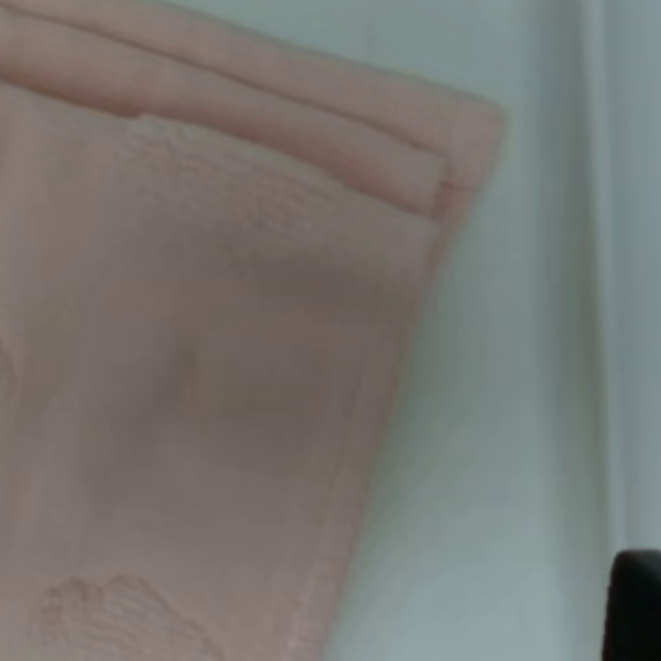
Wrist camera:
Q1. What's the horizontal offset of the pink cloth at pixel (51, 359) from the tool tip in this view?
A1. 2.9 cm to the left

Q2. In the wrist camera, up or down from the end effector centerline, how far is the pink cloth at pixel (51, 359)?
A2. 0.8 cm up

Q3. How far must I push the gripper forward so the fingertips line up with the pink cloth at pixel (51, 359)?
A3. 6.1 cm

